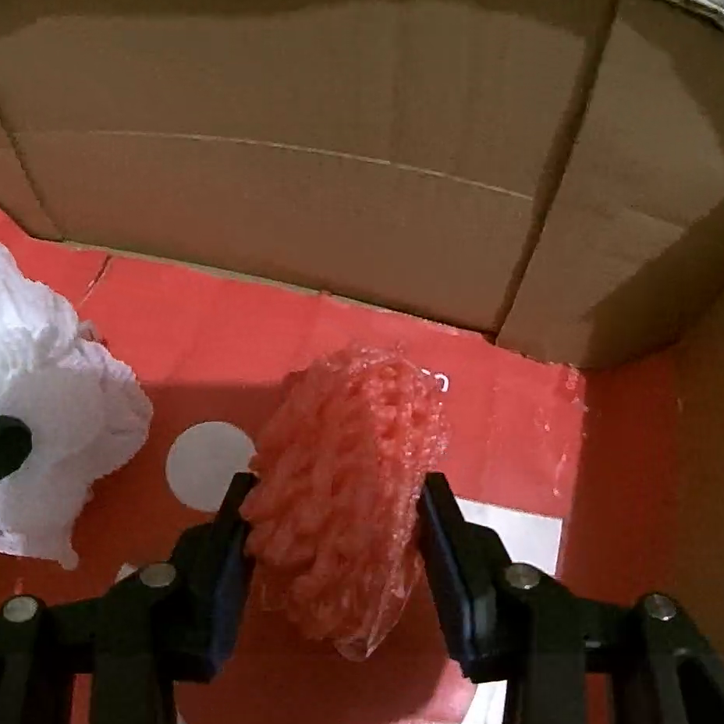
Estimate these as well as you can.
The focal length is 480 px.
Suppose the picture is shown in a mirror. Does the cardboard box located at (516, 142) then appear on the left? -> yes
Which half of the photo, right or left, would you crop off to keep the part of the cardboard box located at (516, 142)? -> left
